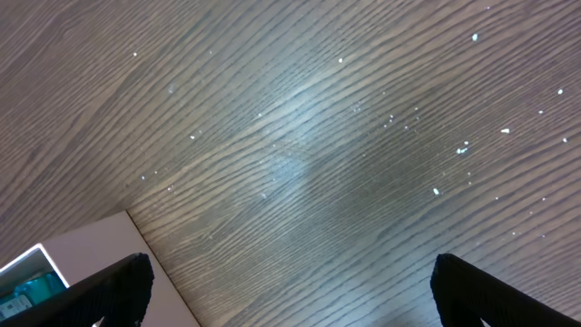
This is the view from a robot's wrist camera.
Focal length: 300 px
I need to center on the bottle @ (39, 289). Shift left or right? left
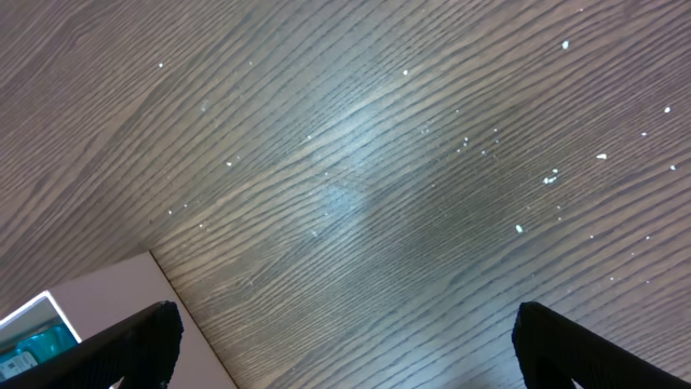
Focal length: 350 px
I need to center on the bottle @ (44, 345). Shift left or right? left
